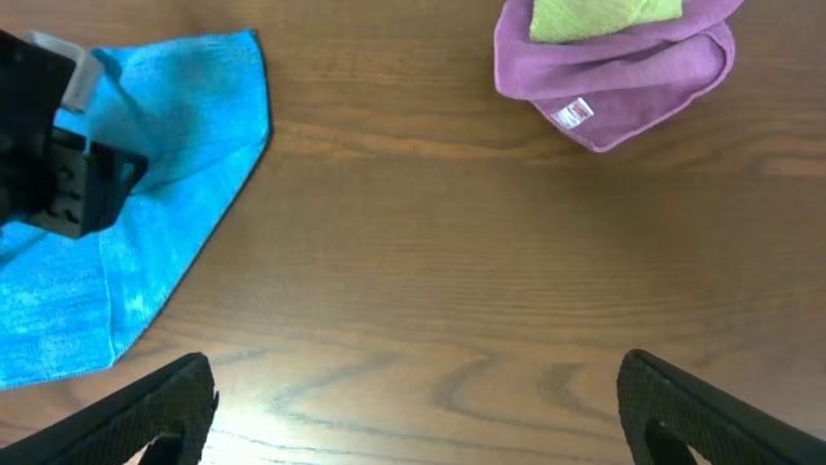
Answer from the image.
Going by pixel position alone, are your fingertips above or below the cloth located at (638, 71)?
Below.
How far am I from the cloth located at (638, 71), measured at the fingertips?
Approximately 39.1 cm.
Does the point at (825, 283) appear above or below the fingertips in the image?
Above.
